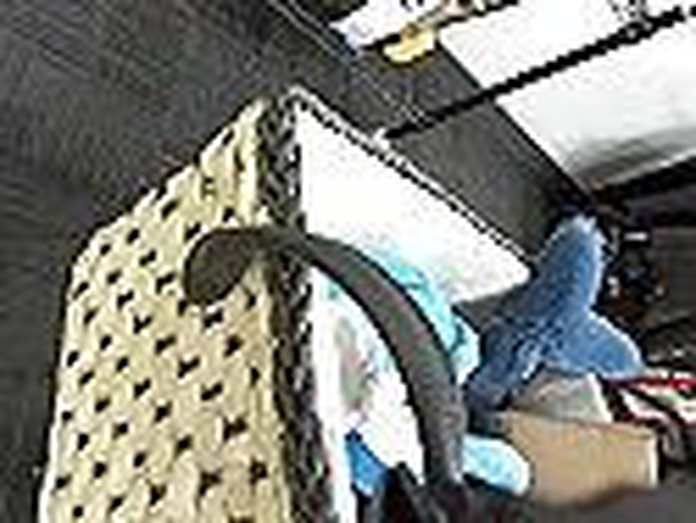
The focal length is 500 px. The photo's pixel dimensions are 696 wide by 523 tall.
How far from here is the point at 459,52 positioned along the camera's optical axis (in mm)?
1449

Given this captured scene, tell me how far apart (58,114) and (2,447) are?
448mm

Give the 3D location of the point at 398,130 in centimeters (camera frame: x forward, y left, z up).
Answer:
(109.9, -10.8, 28.4)

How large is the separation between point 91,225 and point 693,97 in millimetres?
1664

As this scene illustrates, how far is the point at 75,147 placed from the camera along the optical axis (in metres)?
0.701

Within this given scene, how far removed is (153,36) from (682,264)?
55.93 inches

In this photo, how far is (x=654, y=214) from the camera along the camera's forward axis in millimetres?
1540

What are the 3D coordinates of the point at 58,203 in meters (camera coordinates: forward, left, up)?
(0.671, 0.398, 0.081)

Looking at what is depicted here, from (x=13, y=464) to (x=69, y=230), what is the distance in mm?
306

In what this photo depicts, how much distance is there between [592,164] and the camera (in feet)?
6.232

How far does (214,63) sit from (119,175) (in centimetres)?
30.9

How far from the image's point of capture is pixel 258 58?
1.010m

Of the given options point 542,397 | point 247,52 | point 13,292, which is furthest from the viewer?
point 247,52

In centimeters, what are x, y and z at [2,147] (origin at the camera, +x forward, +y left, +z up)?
(63.1, 44.8, 14.9)

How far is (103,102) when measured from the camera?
2.443 feet

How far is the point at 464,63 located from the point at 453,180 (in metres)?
0.336

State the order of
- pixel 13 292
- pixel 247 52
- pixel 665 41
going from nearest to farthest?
pixel 13 292 → pixel 247 52 → pixel 665 41

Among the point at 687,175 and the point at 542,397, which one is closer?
the point at 542,397

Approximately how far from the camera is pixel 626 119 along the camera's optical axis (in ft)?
5.379

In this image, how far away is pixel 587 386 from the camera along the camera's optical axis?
16.54 inches

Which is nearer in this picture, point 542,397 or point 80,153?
point 542,397

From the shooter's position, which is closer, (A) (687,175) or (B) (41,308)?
(B) (41,308)

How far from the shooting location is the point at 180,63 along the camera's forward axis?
2.834 feet
